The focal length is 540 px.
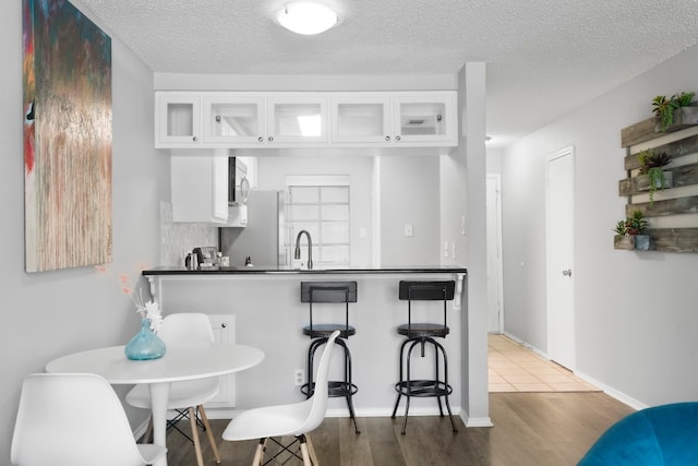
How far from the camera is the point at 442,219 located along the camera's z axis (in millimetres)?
5621

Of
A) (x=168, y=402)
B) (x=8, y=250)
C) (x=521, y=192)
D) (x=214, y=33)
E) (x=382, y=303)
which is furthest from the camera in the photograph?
(x=521, y=192)

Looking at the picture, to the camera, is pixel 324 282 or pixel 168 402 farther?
pixel 324 282

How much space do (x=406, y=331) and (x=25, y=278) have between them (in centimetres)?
221

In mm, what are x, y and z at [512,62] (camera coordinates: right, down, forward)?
(1110, -1158, 3674)

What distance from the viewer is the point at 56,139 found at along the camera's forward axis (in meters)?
2.38

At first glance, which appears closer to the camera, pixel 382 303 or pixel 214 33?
pixel 214 33

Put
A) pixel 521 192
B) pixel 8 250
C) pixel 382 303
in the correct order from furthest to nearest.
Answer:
1. pixel 521 192
2. pixel 382 303
3. pixel 8 250

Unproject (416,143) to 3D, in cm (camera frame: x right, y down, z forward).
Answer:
(48, -64, 384)

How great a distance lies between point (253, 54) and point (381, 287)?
5.86ft

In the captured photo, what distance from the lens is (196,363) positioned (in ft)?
7.38

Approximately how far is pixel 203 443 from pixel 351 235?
395cm

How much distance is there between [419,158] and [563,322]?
2.21 meters

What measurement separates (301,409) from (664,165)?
2.90 m

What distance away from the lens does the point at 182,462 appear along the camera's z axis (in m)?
3.02

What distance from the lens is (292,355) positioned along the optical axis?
381 cm

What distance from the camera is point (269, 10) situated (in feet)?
9.18

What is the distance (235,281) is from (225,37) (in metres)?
1.62

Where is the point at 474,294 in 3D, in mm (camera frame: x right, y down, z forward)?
(857, 416, 3672)

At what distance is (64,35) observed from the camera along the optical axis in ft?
8.13

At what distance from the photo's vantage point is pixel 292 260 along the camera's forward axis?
22.7 feet

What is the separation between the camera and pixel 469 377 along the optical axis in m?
3.64

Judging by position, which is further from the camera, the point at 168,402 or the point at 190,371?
the point at 168,402
